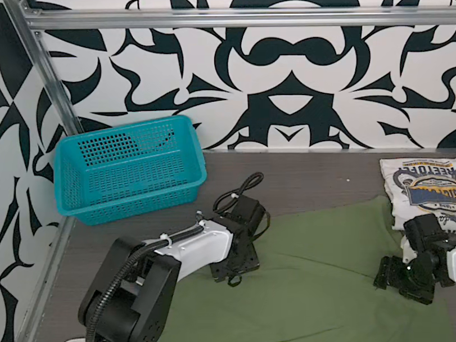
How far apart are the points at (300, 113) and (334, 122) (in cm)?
11.1
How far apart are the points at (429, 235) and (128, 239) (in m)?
0.521
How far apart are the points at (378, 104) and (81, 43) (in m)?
0.778
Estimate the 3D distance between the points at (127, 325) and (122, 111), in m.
0.813
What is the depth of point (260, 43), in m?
1.027
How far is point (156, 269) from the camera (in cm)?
52.2
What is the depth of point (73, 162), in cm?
115.2
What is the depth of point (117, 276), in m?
0.467
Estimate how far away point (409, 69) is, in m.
1.082
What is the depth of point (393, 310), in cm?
92.3
